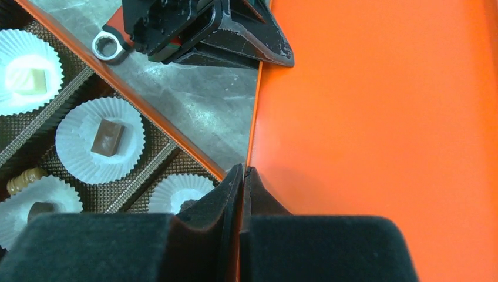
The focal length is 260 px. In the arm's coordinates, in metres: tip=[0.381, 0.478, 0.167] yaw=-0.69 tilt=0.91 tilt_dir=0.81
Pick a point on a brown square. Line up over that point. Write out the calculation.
Brown square: pixel (107, 138)
Spot straight below the gripper: (238, 160)
Error right in the picture ≈ -0.135 m
Error up in the picture ≈ 0.024 m
Picture right, in the arm's axes = (cos(yaw), sin(yaw)) = (cos(-0.69), sin(-0.69)) = (0.771, -0.637)
Picture up, in the arm's axes = (-sin(yaw), cos(yaw)) = (0.637, 0.771)
Move = error right × picture right + error up × picture up = -0.135 × (0.771, -0.637) + 0.024 × (0.637, 0.771) = (-0.089, 0.104) m
Goal = tip + move = (0.381, 0.478) + (-0.089, 0.104) = (0.292, 0.582) m
Distance to move = √((-0.089)² + 0.104²) = 0.137 m
Already lined up (within 0.02 m)? 0.137 ≥ 0.02, so no
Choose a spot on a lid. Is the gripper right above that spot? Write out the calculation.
Lid: pixel (376, 129)
Spot straight below the gripper: (238, 160)
Error right in the picture ≈ 0.097 m
Error up in the picture ≈ 0.027 m
Picture right, in the arm's axes = (cos(yaw), sin(yaw)) = (cos(-0.69), sin(-0.69)) = (0.771, -0.637)
Picture up, in the arm's axes = (-sin(yaw), cos(yaw)) = (0.637, 0.771)
Move = error right × picture right + error up × picture up = 0.097 × (0.771, -0.637) + 0.027 × (0.637, 0.771) = (0.092, -0.041) m
Goal = tip + move = (0.381, 0.478) + (0.092, -0.041) = (0.473, 0.437) m
Distance to move = √(0.092² + (-0.041)²) = 0.101 m
Lined up (within 0.02 m)? 0.101 ≥ 0.02, so no
